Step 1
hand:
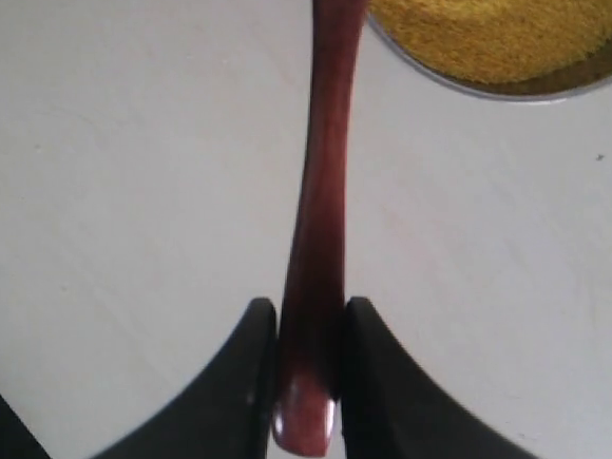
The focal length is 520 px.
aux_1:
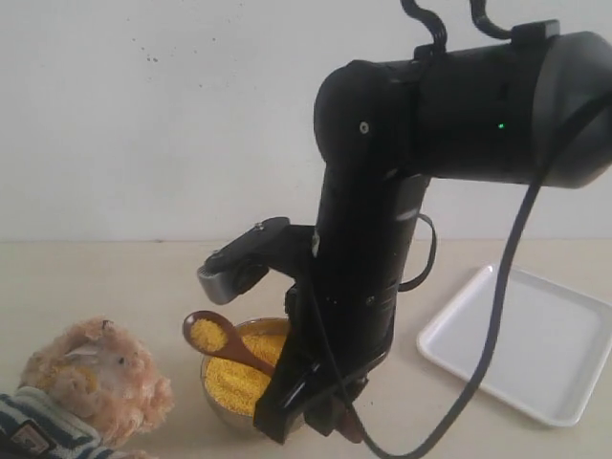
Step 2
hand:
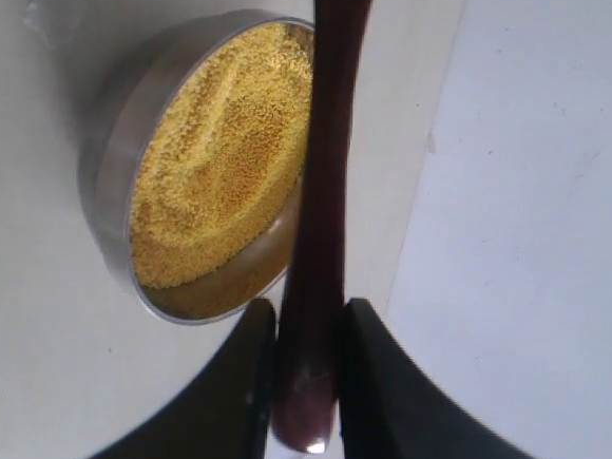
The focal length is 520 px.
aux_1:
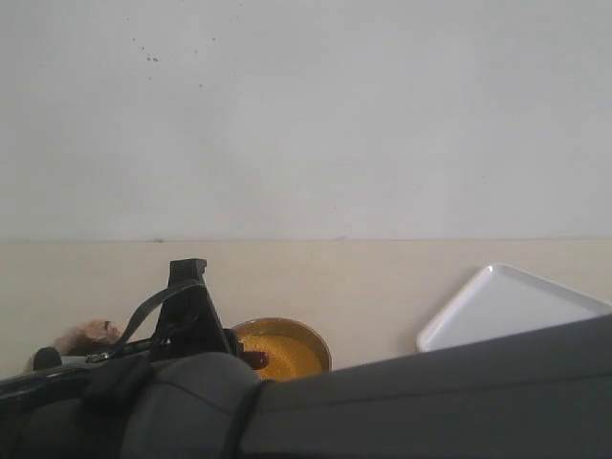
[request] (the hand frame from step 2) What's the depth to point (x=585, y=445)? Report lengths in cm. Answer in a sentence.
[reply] It's roughly 56.5 cm from the lens.
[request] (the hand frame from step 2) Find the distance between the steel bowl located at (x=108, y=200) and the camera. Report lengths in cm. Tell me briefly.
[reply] 18.1 cm or so.
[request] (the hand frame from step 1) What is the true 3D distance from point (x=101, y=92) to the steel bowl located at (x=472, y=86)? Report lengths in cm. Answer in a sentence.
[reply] That's roughly 17.5 cm.
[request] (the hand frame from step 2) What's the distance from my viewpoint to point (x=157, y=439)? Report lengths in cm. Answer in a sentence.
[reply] It's 6.8 cm away.
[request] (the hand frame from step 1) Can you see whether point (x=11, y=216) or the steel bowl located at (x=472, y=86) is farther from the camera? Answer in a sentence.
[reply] Point (x=11, y=216) lies farther out.
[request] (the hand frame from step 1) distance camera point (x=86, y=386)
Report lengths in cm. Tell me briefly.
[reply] 30.5 cm, roughly.
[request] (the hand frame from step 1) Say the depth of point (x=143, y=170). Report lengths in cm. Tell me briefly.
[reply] Roughly 26.7 cm from the viewpoint.
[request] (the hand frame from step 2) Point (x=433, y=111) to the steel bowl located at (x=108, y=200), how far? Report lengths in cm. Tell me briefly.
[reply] Somewhere around 41.3 cm.
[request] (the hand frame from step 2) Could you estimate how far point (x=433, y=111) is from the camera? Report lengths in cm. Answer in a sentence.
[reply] Point (x=433, y=111) sits about 52.6 cm away.
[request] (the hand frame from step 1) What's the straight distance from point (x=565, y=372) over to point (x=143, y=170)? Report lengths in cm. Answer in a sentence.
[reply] My estimate is 24.8 cm.
